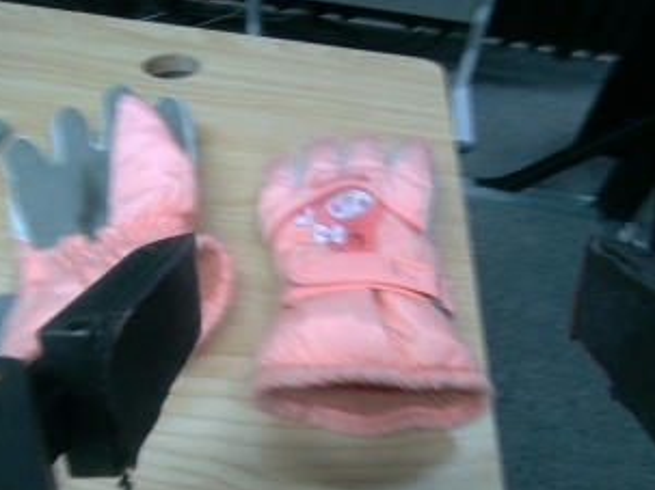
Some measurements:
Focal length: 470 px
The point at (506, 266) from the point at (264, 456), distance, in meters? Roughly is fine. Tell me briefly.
It comes to 1.04 m.
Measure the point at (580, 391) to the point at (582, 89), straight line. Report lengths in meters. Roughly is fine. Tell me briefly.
approx 1.38 m
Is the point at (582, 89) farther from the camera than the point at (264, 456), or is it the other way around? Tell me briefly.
The point at (582, 89) sits farther back.
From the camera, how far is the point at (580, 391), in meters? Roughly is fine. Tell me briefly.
About 0.91 m from the camera.
